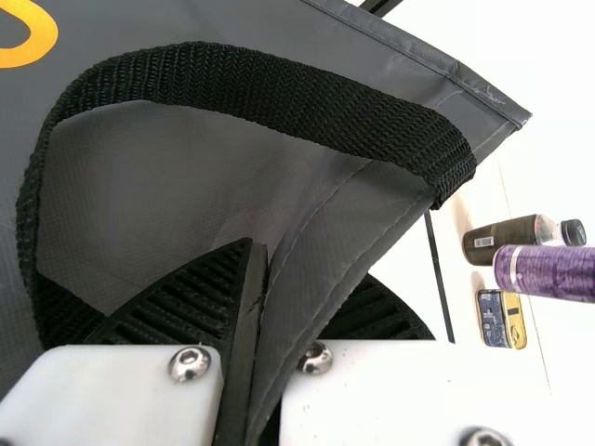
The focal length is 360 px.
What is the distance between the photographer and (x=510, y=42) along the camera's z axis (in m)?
0.52

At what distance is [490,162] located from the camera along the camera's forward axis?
0.75 metres

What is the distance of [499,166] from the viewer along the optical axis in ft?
2.51

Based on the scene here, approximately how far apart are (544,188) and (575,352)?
0.31 meters

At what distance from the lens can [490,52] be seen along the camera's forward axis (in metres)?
0.54

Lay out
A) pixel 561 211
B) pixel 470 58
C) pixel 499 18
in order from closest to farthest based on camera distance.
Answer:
1. pixel 499 18
2. pixel 470 58
3. pixel 561 211

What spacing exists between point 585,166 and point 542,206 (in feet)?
0.32

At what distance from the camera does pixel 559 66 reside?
1.983 feet

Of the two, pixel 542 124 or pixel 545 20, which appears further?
pixel 542 124

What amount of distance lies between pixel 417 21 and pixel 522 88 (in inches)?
13.81

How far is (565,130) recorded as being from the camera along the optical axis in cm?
66.2

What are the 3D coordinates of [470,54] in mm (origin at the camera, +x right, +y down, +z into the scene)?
(259, -244, 537)

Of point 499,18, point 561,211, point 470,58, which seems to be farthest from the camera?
point 561,211

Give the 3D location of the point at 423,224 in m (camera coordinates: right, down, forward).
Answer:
(0.195, 0.011, 0.561)

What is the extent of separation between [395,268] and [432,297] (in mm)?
90

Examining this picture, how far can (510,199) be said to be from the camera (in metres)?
0.75

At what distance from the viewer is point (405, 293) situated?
505 mm

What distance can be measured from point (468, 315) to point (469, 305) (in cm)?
1.7

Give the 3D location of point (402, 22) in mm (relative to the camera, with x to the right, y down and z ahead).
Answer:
(129, -240, 444)

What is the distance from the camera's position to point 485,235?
0.59 meters

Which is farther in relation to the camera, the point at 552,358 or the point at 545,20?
the point at 552,358

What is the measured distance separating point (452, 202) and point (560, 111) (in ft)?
0.93

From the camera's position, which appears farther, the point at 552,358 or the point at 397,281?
the point at 552,358
